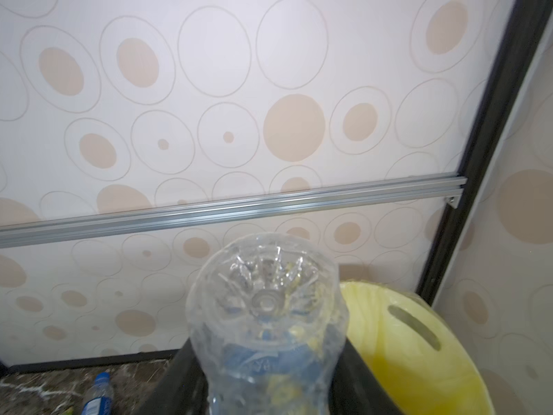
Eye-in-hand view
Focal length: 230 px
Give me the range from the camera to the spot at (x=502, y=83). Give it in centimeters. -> Depth: 36.0 cm.
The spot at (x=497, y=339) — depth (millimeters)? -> The depth is 441 mm.
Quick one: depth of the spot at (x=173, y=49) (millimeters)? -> 323 mm from the camera.
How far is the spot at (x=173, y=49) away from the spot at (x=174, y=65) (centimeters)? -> Best guess: 1.9 cm.
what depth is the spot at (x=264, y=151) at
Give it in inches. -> The spot at (x=264, y=151) sits about 16.0 in away.
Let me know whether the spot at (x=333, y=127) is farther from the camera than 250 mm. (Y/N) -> Y
